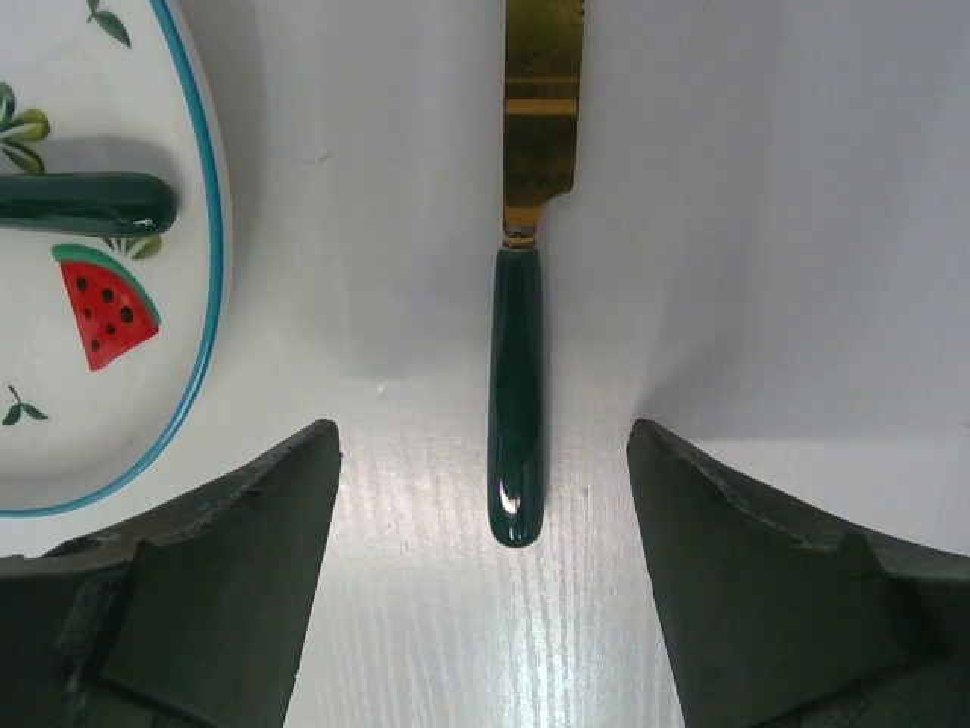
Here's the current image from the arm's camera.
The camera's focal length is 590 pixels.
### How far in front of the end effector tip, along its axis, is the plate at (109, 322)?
Roughly 3.2 cm

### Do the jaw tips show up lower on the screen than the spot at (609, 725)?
No

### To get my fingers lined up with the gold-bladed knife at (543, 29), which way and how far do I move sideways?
1.3 cm right

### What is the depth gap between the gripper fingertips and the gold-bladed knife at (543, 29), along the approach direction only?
Roughly 4.7 cm

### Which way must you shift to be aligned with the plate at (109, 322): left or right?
Left

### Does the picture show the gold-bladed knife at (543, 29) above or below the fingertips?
Above

